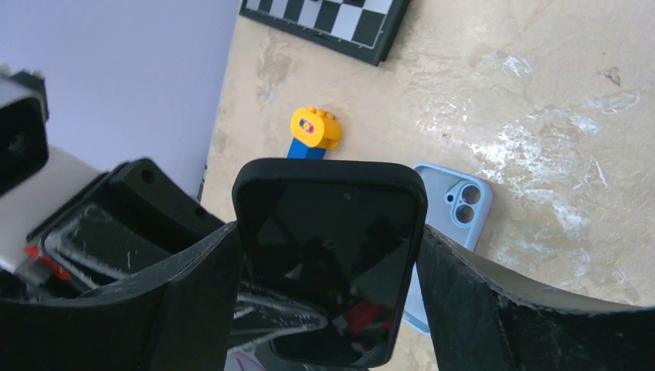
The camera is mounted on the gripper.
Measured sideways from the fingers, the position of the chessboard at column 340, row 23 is 1.0cm right.
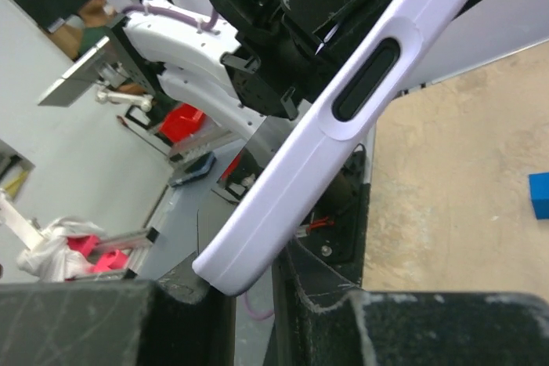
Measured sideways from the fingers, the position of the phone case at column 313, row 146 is 1.2cm right.
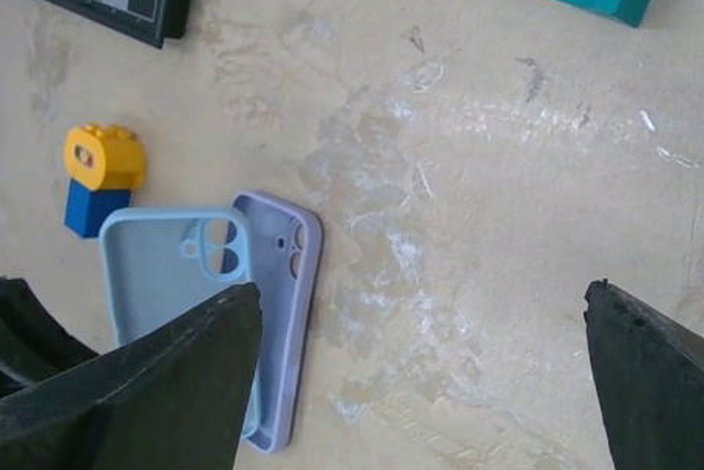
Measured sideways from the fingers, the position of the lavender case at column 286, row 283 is 7.7cm left.
